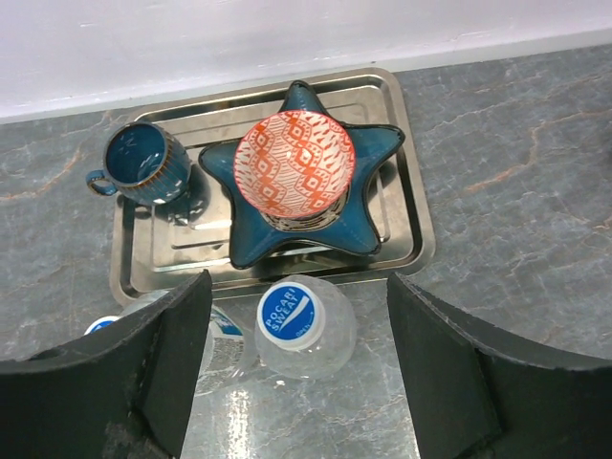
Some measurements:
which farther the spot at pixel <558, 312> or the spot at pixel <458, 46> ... spot at pixel <458, 46>
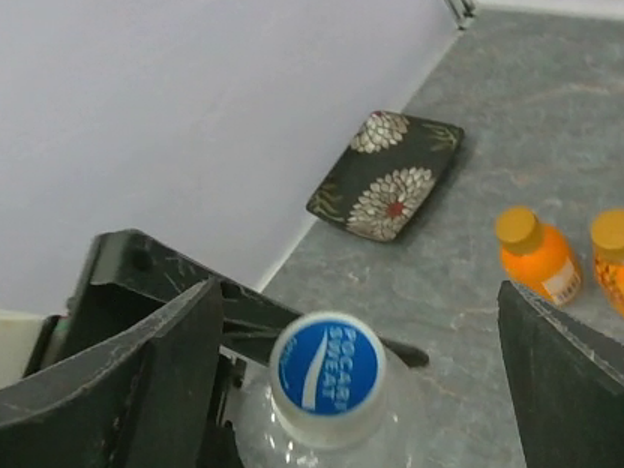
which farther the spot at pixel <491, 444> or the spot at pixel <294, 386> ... spot at pixel <491, 444>
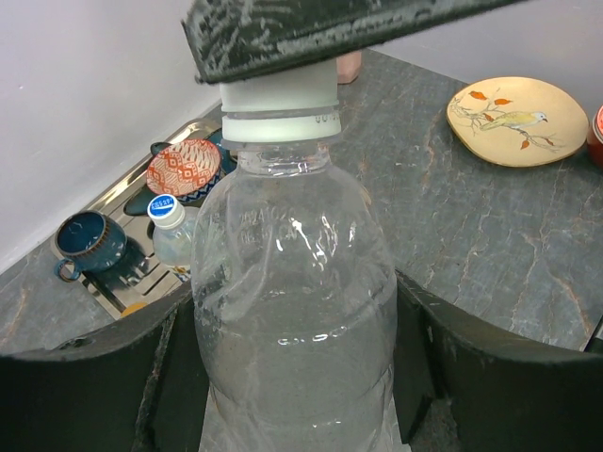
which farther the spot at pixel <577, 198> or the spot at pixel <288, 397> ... spot at pixel <577, 198>
